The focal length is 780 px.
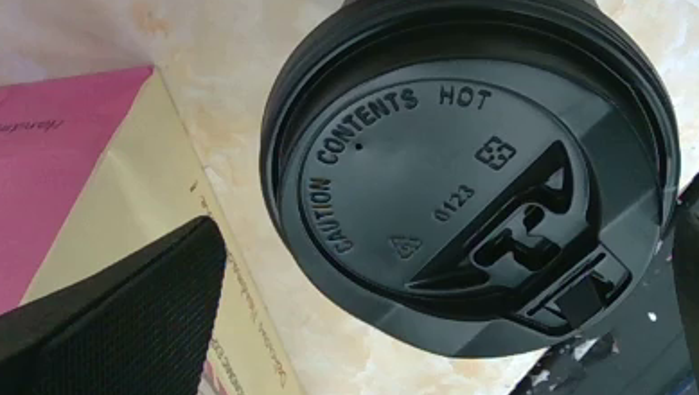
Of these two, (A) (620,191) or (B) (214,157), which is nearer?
(A) (620,191)

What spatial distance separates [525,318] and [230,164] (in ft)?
0.557

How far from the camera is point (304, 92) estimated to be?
0.152 metres

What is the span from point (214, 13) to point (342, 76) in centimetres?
13.9

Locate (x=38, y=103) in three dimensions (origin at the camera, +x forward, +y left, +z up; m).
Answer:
(0.284, 0.107, 0.034)

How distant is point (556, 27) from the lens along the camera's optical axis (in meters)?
0.137

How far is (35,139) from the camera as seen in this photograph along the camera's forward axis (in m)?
0.263

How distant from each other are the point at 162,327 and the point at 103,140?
0.143 m

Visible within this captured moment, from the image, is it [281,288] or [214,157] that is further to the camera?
[281,288]

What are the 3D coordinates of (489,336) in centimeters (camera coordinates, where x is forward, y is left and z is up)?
(17.4, -3.2, -3.1)

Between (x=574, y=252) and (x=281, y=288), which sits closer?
(x=574, y=252)

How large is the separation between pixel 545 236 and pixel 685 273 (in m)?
0.032

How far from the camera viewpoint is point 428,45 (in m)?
0.138

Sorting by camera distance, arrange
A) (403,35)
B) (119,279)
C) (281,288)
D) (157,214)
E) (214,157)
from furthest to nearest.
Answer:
1. (281,288)
2. (214,157)
3. (157,214)
4. (403,35)
5. (119,279)

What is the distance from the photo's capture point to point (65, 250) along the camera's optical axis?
8.68 inches

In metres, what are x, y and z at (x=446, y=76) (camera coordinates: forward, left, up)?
(0.137, -0.017, 0.022)

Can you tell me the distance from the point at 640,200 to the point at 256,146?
18.3 centimetres

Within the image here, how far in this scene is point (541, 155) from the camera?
0.147m

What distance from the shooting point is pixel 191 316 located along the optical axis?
13.8cm

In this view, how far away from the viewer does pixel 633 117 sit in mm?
139

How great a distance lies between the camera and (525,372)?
0.374 meters

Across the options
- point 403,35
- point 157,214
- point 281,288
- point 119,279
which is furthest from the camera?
point 281,288
